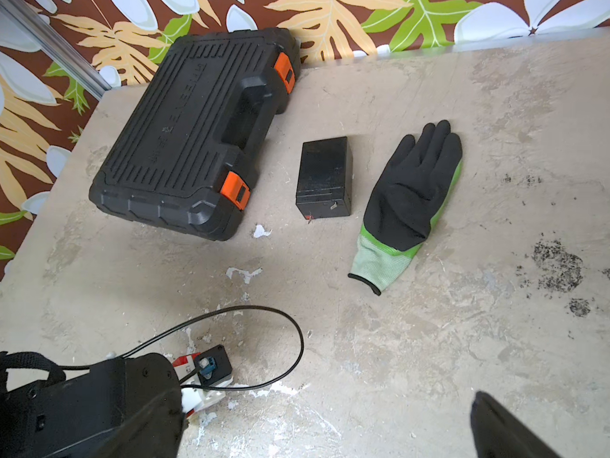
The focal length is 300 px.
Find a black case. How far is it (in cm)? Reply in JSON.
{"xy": [194, 132], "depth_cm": 47.9}
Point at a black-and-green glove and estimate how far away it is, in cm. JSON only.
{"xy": [408, 196], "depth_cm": 38.8}
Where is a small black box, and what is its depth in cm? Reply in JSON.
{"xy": [323, 189], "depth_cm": 40.3}
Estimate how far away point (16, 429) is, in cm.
17.9
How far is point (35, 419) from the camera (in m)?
0.179
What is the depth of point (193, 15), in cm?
57.2
